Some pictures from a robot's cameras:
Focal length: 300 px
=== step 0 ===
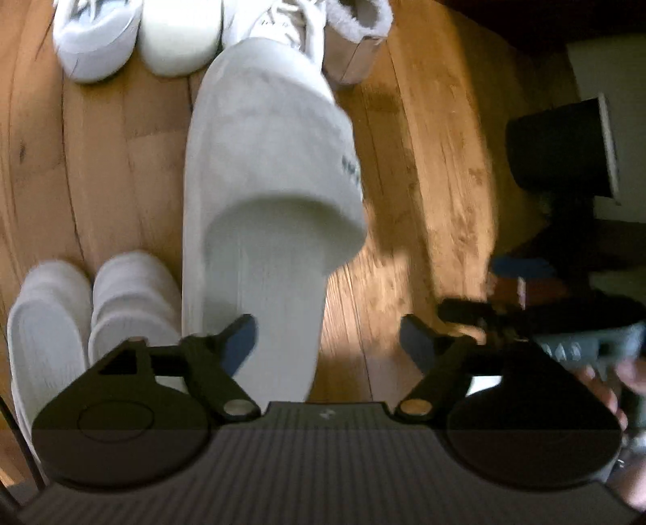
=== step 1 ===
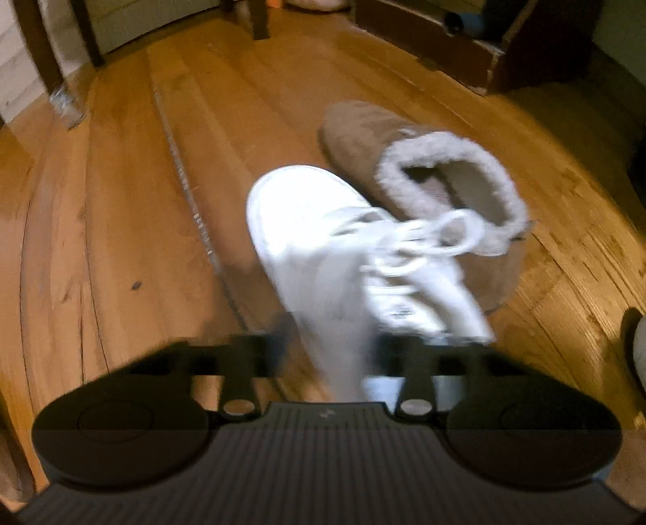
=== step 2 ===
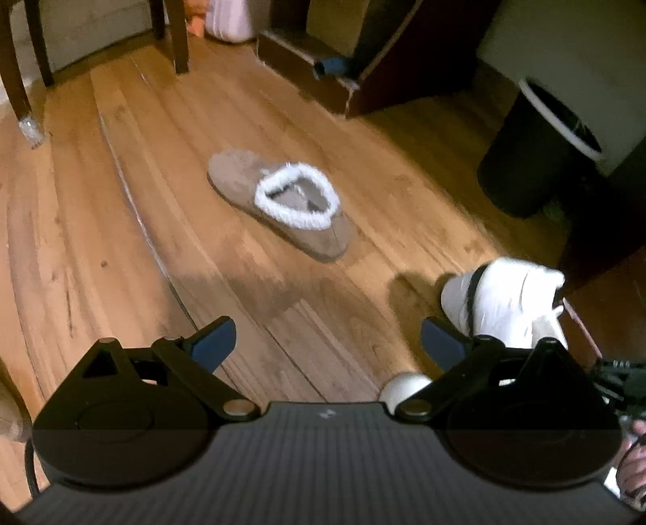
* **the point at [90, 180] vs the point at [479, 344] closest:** point at [479, 344]
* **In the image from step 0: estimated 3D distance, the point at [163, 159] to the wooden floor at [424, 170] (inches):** 13.5
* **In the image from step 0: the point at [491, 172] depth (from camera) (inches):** 21.1
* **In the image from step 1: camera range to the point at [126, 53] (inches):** 22.9
